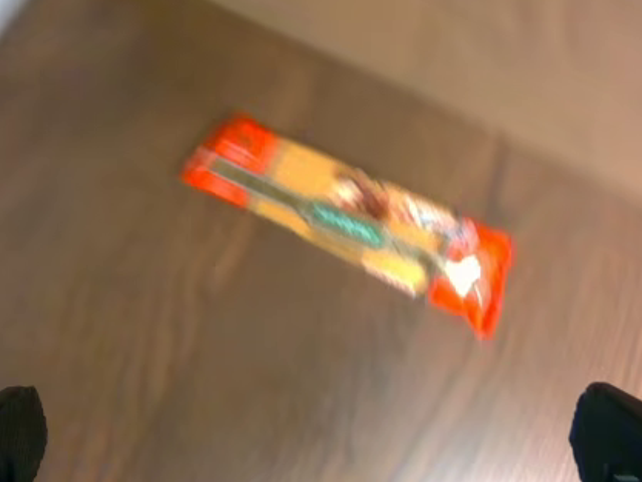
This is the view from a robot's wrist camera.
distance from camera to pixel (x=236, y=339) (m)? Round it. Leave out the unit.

0.47

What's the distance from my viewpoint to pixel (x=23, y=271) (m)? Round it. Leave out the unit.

0.47

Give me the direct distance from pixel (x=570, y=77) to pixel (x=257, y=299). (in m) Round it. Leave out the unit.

0.32

